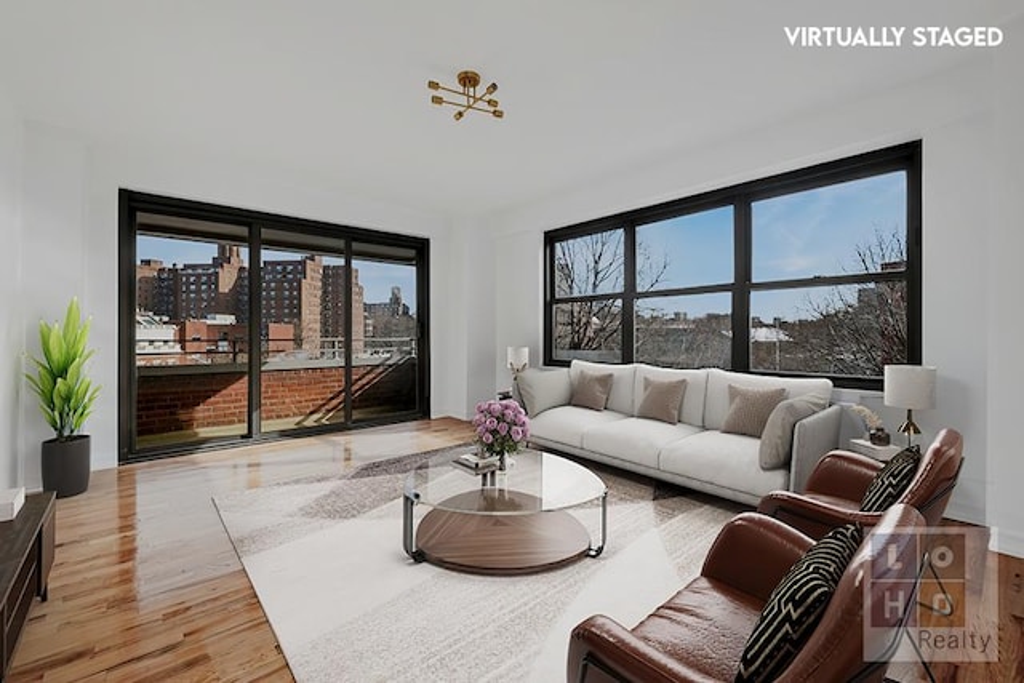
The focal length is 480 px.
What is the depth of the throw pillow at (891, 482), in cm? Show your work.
Edge pixels: (918, 445), (867, 512)
Physical span ≈ 30.6 cm
Span in the image = √((918 - 867)² + (512 - 445)²) = 84 px
Distance from the camera = focal length × physical span / span in the image = 480 × 30.6 / 84 = 174.9 cm
